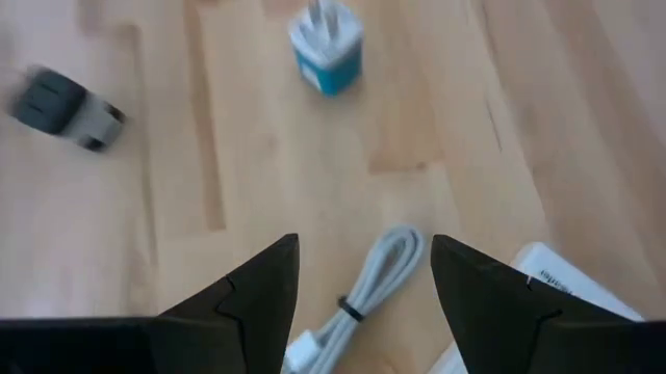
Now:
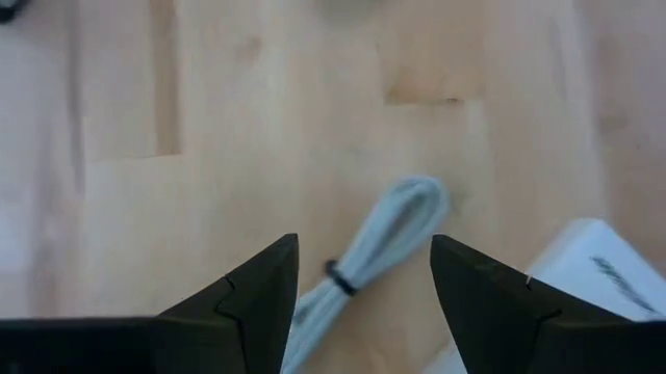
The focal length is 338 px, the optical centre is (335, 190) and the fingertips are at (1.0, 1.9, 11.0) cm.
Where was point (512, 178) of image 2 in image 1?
[473, 219]
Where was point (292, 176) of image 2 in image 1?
[306, 235]
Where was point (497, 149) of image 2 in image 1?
[459, 198]
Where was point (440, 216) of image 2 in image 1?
[420, 253]
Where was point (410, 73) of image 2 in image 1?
[386, 149]
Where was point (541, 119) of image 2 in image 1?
[490, 172]
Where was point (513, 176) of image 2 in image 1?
[474, 217]
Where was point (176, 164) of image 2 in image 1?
[223, 236]
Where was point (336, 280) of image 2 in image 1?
[346, 310]
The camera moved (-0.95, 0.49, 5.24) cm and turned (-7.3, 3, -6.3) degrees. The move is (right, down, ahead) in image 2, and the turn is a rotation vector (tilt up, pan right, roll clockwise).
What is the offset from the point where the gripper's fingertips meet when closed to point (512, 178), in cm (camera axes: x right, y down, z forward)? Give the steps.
Same point in image 1: (473, 219)
Lens distortion: small
Without the rotation = (473, 219) rotated by (7.3, -3, 6.3) degrees = (451, 189)
Shift in x = 451 - 512 = -61 px
Pixels from centre = 451 - 335 = 116 px
Depth = (focal length * move right - pixels from centre * move ahead) / shift = (338 * (-0.95) - 116 * 5.24) / (-61) = (-321.1 - 607.84) / (-61) = -928.94 / (-61) = 15.2 cm
Right of the camera = (x - centre x) * depth / focal length = (512 - 335) * 15.2 / 338 = 8.0 cm
Down from the camera = (y - centre y) * depth / focal length = (178 - 190) * 15.2 / 338 = -0.5 cm
Offset = (right, down, depth) - fingertips = (8.0, -0.5, 15.2) - (1.0, 1.9, 11.0) = (7.0, -2.4, 4.2) cm
Between the fingers? no
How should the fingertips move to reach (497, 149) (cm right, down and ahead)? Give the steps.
Same point in image 1: (459, 198)
Lens distortion: small
Without the rotation = (459, 198) rotated by (7.3, -3, 6.3) degrees = (440, 168)
Shift in x = 440 - 497 = -57 px
Pixels from centre = 440 - 335 = 105 px
Depth = (focal length * move right - pixels from centre * move ahead) / shift = (338 * (-0.95) - 105 * 5.24) / (-57) = (-321.1 - 550.2) / (-57) = -871.3 / (-57) = 15.3 cm
Right of the camera = (x - centre x) * depth / focal length = (497 - 335) * 15.3 / 338 = 7.3 cm
Down from the camera = (y - centre y) * depth / focal length = (149 - 190) * 15.3 / 338 = -1.9 cm
Offset = (right, down, depth) - fingertips = (7.3, -1.9, 15.3) - (1.0, 1.9, 11.0) = (6.3, -3.8, 4.3) cm
Between the fingers? no
